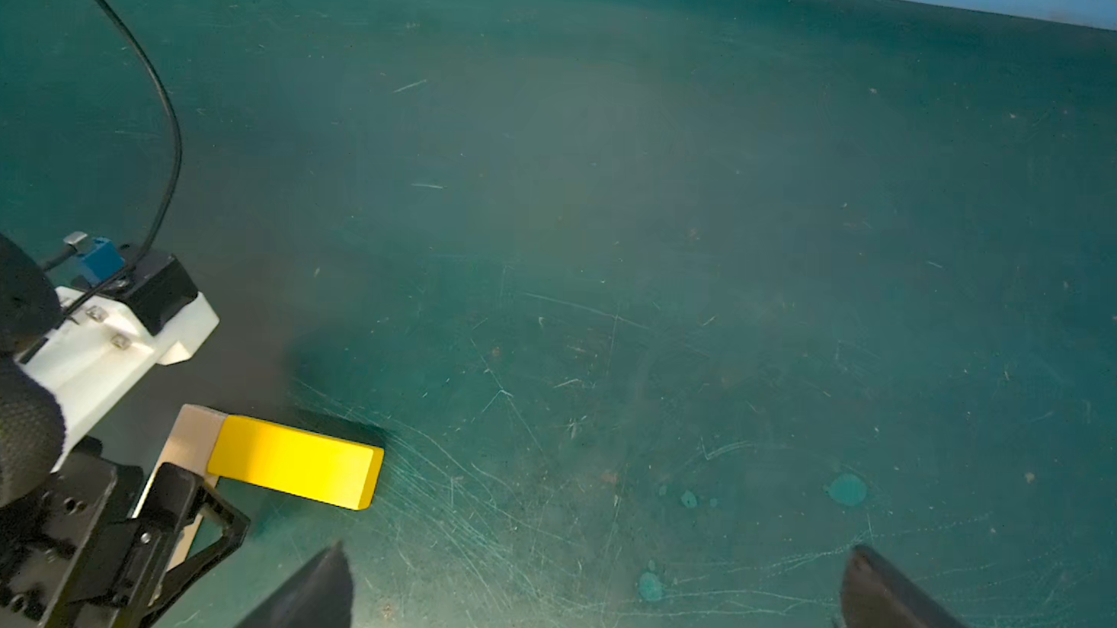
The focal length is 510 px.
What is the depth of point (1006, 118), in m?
0.343
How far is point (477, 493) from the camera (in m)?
0.291
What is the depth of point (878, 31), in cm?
36.5
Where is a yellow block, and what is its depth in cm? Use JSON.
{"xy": [305, 464], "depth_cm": 28.5}
